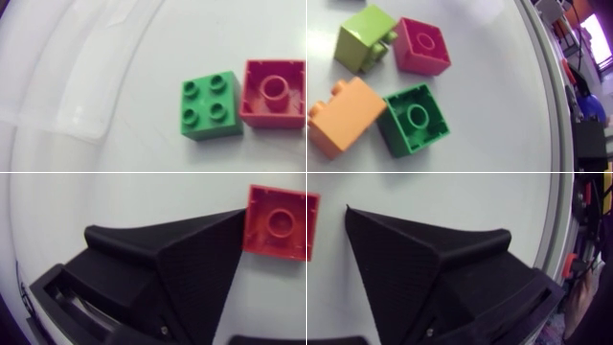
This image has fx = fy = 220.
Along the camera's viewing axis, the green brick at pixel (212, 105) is 4.0 inches out.
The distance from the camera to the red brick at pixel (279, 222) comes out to 4.0 inches.
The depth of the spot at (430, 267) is 1.6 inches.
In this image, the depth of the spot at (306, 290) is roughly 4.3 inches.
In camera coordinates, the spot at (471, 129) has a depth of 4.8 inches.
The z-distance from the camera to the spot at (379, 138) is 4.7 inches.
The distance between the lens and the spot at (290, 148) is 4.7 inches.
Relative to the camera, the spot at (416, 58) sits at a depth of 4.2 inches.
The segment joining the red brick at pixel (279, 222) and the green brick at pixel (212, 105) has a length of 2.6 inches.
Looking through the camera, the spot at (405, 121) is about 4.1 inches away.
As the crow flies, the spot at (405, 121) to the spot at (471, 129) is 2.9 inches.
